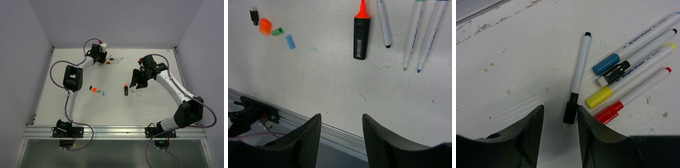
(1) Could you estimate how far the black highlighter seen at (x=361, y=38) is from the camera?
Solution: about 240 millimetres
(2) How far does the camera sit from the spot at (x=300, y=59)?
Solution: about 341 millimetres
(3) Please tell me the depth of the spot at (x=297, y=31) as seen from the camera.
Solution: about 305 millimetres
(4) Depth estimate for the spot at (x=316, y=80), please.
Solution: about 351 millimetres
(5) is the spot at (x=266, y=29) closer than 200 millimetres to the camera
Yes or no?
Solution: no
(6) What's the distance between the black highlighter seen at (x=361, y=38) and the spot at (x=297, y=31)?
Solution: about 154 millimetres
(7) In this photo, does the spot at (x=296, y=83) lie less than 800 millimetres from the point the shot was taken from? Yes or no?
Solution: yes
